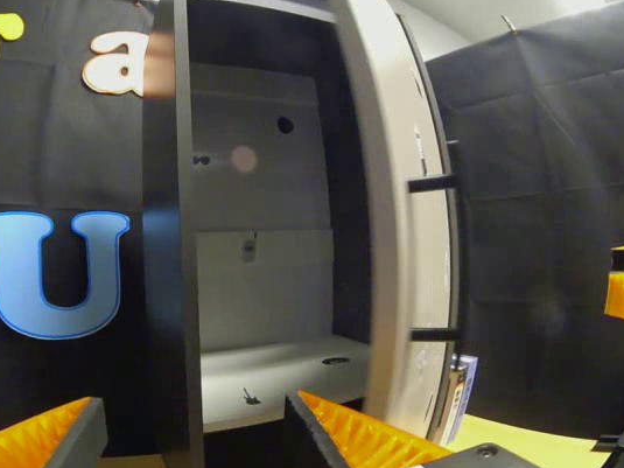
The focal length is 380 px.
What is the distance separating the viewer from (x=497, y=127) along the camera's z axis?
3.906 ft

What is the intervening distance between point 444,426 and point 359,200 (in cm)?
56.2

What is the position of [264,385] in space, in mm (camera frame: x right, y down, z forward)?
(-52, 233, 469)

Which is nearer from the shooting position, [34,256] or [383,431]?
[383,431]

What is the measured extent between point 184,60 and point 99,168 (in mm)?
487

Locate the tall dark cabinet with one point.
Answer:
[173, 266]

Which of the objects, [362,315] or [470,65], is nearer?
[362,315]

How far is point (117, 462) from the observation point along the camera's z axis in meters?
0.621

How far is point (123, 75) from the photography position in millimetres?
742

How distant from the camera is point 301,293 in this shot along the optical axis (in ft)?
2.378

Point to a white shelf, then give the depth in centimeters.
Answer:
(278, 377), 50.5 centimeters

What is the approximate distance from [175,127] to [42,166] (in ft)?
1.667

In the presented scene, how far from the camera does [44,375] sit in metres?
0.569

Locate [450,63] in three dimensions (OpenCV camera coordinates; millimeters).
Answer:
(624, -743, 1311)

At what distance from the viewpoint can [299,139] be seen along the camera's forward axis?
74.6cm

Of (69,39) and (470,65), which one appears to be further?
(470,65)

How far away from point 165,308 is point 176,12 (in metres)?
0.391

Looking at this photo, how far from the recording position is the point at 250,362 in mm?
574

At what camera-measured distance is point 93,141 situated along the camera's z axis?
2.241 ft
